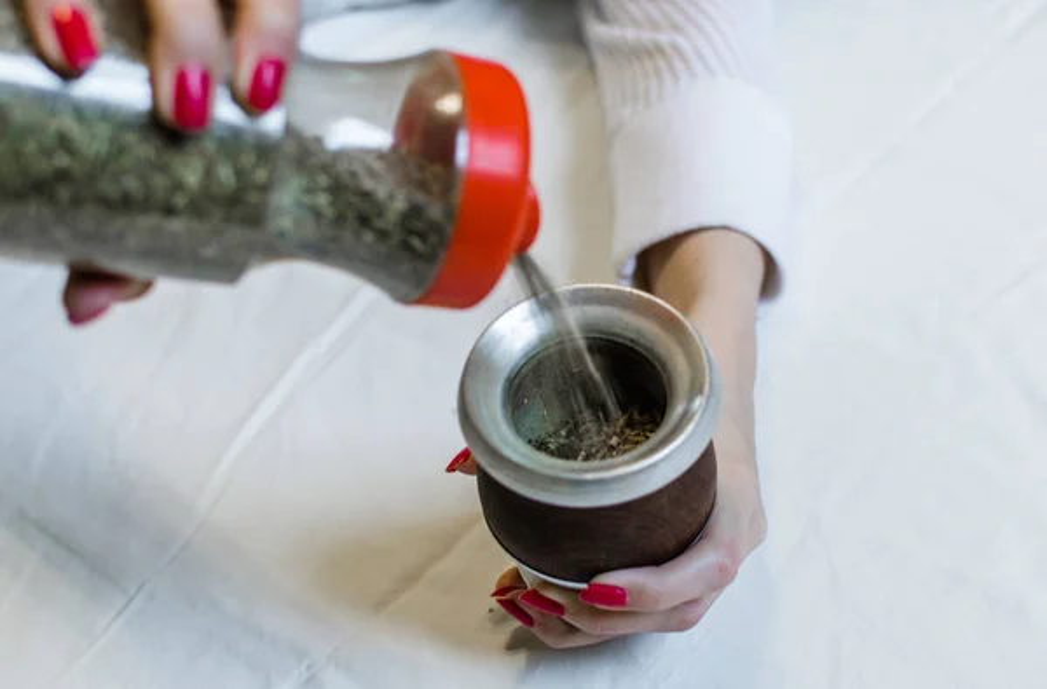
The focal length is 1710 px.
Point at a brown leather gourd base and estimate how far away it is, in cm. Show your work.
Location: (601, 525)
Edge pixels: (496, 538), (711, 513)
Span in the image = sqrt((711 - 496)^2 + (538 - 513)^2) = 216 px
True span ≈ 7.3 cm
Distance from the camera = focal length * true span / span in the image = 1710 * 7.3 / 216 = 57.8 cm
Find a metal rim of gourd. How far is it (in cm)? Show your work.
Location: (602, 323)
Edge pixels: (459, 417), (718, 379)
Span in the image = sqrt((718 - 459)^2 + (417 - 379)^2) = 262 px
True span ≈ 8.6 cm
Distance from the camera = focal length * true span / span in the image = 1710 * 8.6 / 262 = 56.1 cm
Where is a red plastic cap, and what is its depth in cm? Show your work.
Location: (489, 189)
Edge pixels: (472, 306), (503, 67)
Span in the image = sqrt((503 - 472)^2 + (306 - 67)^2) = 241 px
True span ≈ 7.4 cm
Distance from the camera = focal length * true span / span in the image = 1710 * 7.4 / 241 = 52.5 cm
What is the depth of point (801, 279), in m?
0.770
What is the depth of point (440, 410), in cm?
73.0
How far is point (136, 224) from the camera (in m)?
0.529
